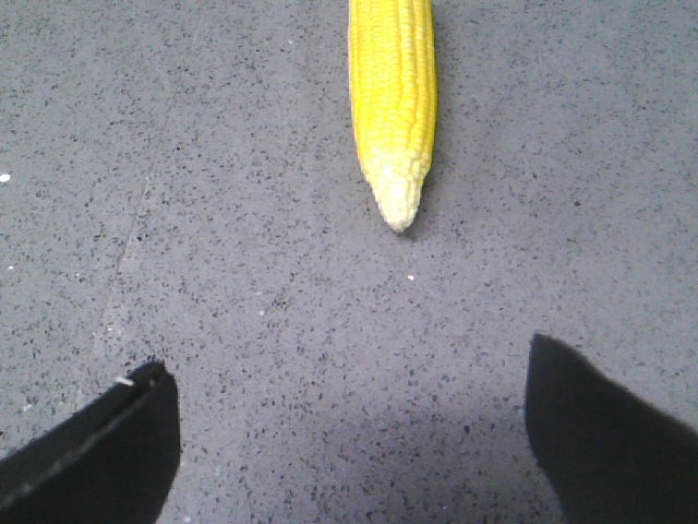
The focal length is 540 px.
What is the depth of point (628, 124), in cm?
32.2
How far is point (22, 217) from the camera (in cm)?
28.8
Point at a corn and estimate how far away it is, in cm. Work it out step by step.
Position in the image: (390, 32)
Edge pixels: (353, 117), (436, 113)
Span in pixels = √((436 - 353)² + (117 - 113)²) = 83 px
Real span ≈ 4.4 cm
Distance = focal length · real span / span in pixels = 540 · 4.4 / 83 = 28.6 cm
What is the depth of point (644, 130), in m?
0.321
